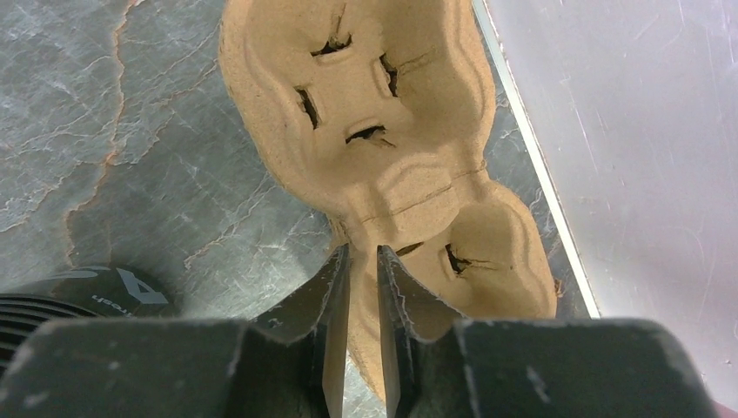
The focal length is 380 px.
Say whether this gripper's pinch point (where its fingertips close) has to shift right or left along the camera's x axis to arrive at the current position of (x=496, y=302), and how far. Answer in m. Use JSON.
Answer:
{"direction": "right", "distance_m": 0.073}

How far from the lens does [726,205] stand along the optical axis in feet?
0.707

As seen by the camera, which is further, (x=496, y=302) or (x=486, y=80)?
(x=496, y=302)

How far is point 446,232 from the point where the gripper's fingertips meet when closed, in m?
0.076

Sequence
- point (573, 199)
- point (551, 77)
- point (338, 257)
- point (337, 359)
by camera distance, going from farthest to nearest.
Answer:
point (573, 199), point (551, 77), point (338, 257), point (337, 359)

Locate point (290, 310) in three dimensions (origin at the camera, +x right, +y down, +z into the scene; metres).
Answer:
(-0.017, 0.022, 0.083)

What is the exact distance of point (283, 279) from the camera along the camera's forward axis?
225mm

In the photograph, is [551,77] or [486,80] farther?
[551,77]

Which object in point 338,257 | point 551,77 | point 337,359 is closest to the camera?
point 337,359

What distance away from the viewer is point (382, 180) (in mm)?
156

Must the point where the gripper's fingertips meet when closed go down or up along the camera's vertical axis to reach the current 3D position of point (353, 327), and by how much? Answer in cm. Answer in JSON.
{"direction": "down", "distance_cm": 3.5}

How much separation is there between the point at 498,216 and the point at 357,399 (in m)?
0.157

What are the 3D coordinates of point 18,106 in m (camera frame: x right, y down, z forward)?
(-0.166, -0.049, 0.178)

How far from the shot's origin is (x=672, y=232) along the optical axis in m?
0.257

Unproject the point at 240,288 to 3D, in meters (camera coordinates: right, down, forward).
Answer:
(-0.074, 0.046, 0.218)

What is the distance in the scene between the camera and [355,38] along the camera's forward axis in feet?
0.596

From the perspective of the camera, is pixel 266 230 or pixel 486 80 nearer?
pixel 486 80

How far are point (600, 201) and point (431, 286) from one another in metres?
0.182

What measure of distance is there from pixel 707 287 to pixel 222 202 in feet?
1.058

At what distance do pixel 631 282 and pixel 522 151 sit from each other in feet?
0.529

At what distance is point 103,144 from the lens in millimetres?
190

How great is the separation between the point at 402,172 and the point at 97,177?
156 millimetres

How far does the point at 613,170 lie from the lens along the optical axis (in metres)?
0.273

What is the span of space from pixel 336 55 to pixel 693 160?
0.214 meters

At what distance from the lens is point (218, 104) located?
204 mm

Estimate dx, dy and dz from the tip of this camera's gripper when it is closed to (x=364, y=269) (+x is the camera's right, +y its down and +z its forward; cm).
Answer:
(0.0, 0.8, 1.1)

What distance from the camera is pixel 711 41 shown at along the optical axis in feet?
0.596
